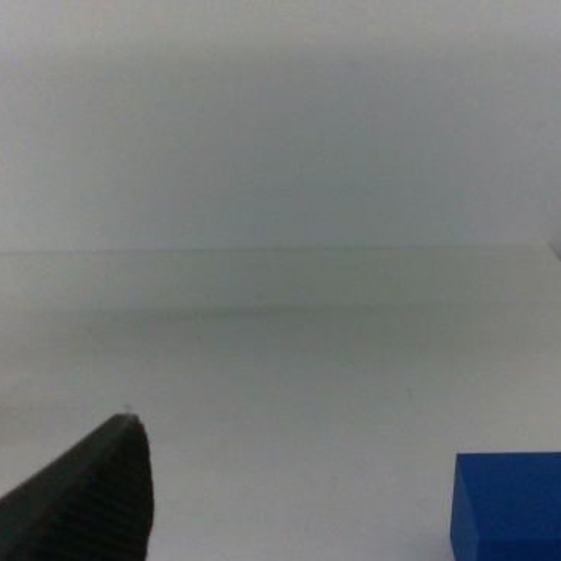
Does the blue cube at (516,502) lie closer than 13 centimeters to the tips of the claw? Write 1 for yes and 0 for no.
0

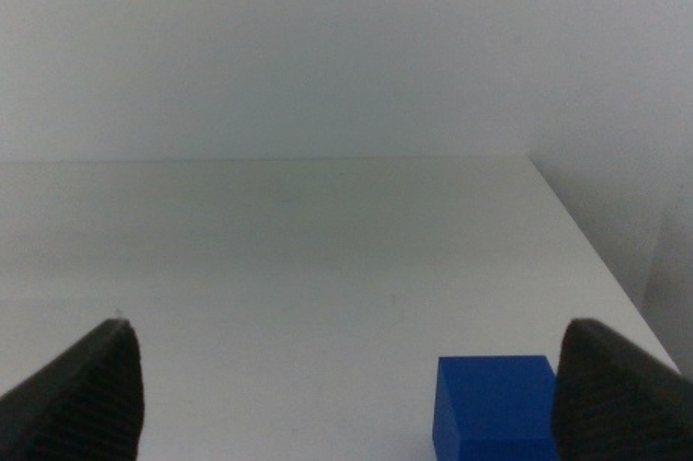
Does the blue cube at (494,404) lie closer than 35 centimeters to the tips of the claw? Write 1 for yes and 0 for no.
1

